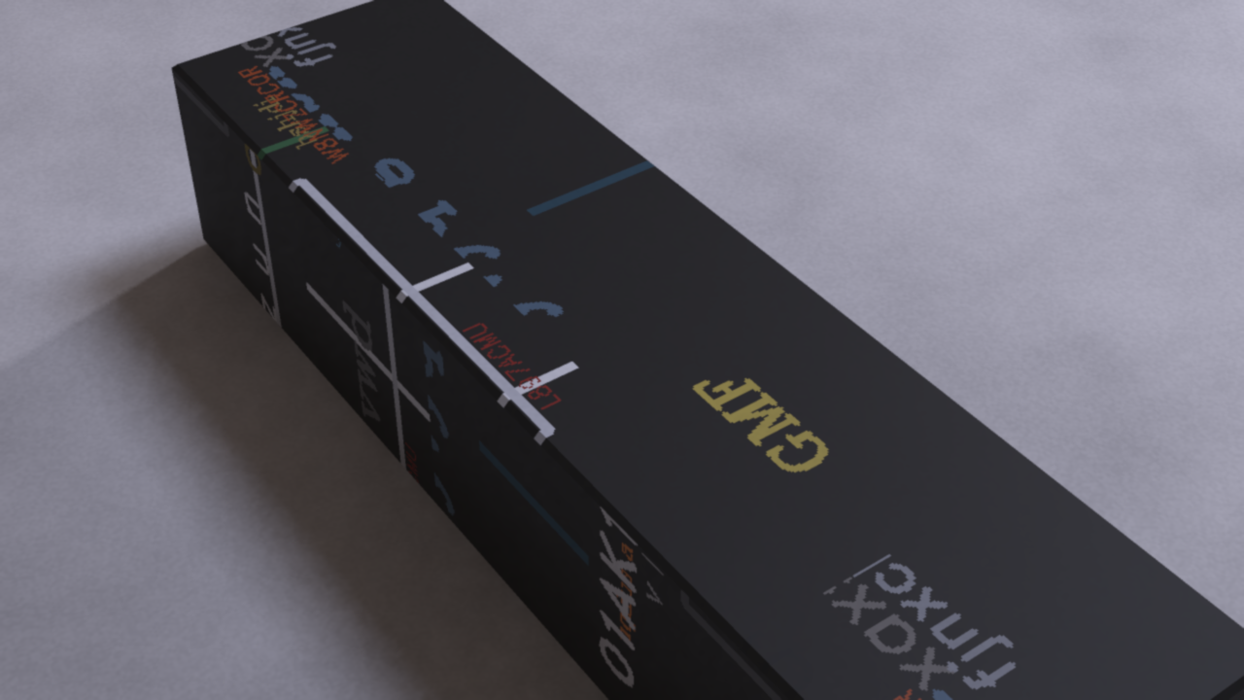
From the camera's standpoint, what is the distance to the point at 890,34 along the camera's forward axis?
334 mm

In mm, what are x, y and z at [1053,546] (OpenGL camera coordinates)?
(47, -22, -185)

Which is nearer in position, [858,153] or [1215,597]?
[1215,597]

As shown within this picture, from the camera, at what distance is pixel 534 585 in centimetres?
21.6

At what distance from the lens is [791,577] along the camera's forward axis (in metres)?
0.181

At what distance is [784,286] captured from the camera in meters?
0.218

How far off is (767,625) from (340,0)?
206mm

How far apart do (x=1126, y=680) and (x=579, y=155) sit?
109 mm

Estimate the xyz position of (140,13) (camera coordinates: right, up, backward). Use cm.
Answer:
(-9.6, 6.7, -33.6)

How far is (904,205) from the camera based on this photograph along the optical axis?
290mm

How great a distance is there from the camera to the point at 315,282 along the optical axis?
0.241 meters

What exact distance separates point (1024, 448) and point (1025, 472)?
5.4 cm

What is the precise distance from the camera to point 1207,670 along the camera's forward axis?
0.172 metres

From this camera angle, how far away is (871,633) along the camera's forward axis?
6.90 inches

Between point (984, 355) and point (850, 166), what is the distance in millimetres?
53

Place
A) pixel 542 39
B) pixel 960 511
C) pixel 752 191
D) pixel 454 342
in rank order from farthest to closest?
pixel 542 39 → pixel 752 191 → pixel 454 342 → pixel 960 511

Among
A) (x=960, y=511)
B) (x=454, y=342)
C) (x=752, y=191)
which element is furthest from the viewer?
(x=752, y=191)

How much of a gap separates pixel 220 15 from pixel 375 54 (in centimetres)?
9.0

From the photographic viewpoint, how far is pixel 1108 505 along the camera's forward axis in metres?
0.237

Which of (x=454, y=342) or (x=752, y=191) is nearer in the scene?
(x=454, y=342)

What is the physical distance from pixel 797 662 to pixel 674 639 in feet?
0.062

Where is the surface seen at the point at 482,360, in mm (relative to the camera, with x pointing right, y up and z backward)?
(-17, -1, -207)

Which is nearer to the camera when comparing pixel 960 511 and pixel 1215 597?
pixel 960 511
